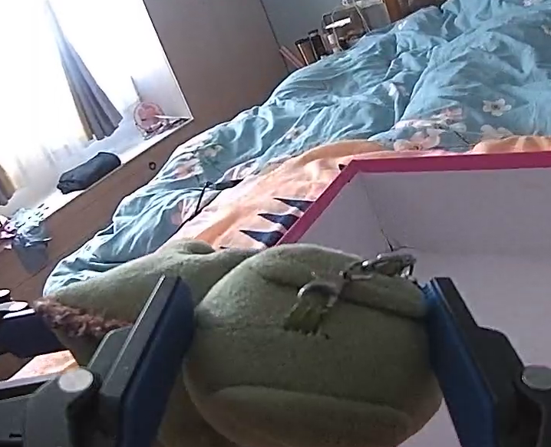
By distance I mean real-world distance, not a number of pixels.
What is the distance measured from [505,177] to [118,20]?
2.611 meters

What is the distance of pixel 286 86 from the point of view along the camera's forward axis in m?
1.504

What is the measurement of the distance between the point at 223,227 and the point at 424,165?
35.1 centimetres

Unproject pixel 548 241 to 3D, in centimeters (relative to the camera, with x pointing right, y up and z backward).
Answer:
(21.7, -1.9, -33.3)

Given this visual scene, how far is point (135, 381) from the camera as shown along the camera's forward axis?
3.11 inches

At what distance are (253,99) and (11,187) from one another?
1520mm

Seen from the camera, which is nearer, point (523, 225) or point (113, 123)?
point (523, 225)

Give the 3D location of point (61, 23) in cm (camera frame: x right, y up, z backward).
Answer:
(-119.2, 105.8, -223.0)

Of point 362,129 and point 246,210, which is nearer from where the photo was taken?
point 246,210

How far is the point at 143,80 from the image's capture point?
8.542 feet

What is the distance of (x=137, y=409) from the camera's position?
7.6 centimetres

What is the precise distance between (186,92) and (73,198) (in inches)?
33.94

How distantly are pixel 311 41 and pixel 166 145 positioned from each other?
38.92 inches

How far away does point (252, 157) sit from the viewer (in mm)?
1229

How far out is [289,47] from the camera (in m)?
2.855

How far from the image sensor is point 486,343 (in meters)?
0.082

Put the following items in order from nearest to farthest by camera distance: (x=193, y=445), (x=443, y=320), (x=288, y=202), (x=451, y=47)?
(x=443, y=320) < (x=193, y=445) < (x=288, y=202) < (x=451, y=47)

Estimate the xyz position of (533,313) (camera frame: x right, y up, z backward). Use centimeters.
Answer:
(19.0, -7.3, -31.1)

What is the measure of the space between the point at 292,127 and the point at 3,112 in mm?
1743

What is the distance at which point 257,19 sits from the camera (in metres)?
2.793

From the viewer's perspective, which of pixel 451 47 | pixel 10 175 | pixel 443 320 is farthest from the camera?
pixel 10 175

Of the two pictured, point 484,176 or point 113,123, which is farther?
point 113,123

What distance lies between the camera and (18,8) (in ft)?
6.750
